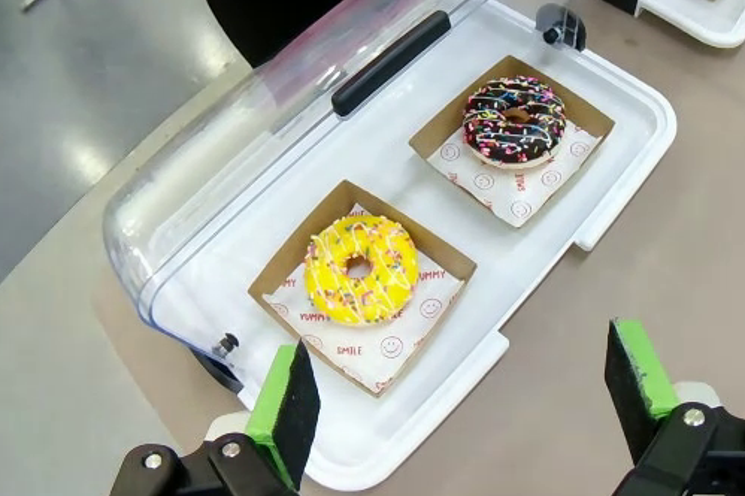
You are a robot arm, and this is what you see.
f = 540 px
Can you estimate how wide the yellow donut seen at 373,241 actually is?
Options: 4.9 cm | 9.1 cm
9.1 cm
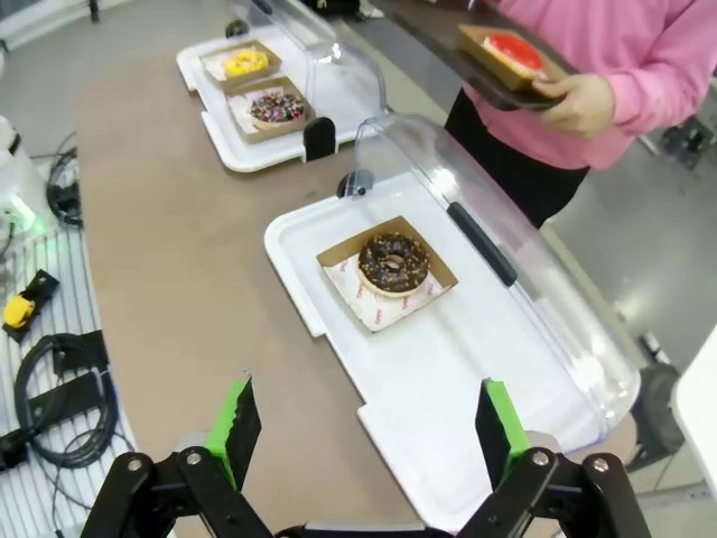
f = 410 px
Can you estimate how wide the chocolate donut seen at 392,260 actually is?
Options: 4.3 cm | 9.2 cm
9.2 cm
